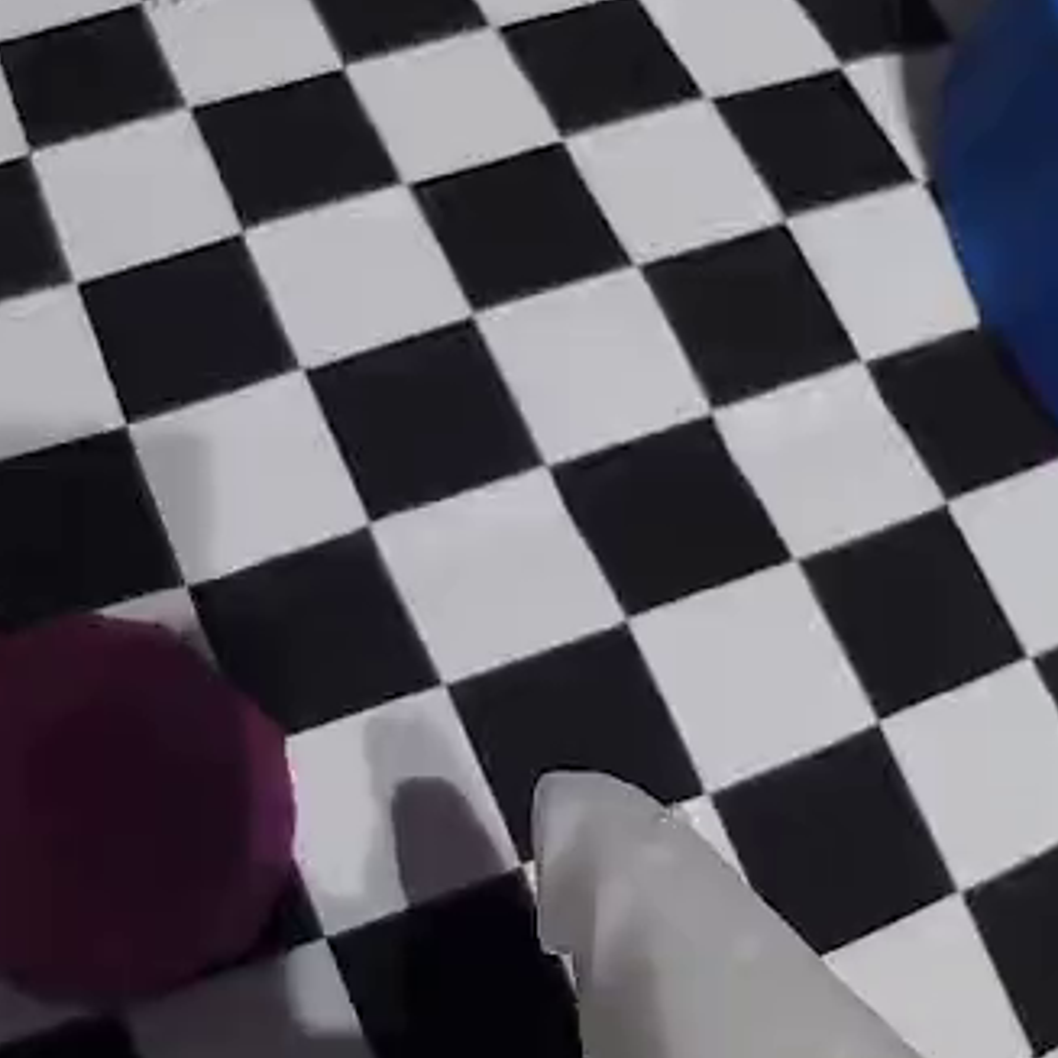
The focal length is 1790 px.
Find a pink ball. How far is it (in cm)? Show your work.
Position in the image: (98, 804)
Edges: (98, 616), (98, 1004)
Apparent size = 1004 - 616 = 388 px
True size ≈ 3.3 cm
Distance from the camera = focal length * true size / apparent size = 1790 * 3.3 / 388 = 15.2 cm
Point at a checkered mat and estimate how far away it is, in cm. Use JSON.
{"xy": [289, 250], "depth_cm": 20.1}
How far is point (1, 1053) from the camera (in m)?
0.158
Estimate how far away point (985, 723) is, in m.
0.178
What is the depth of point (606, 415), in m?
0.193
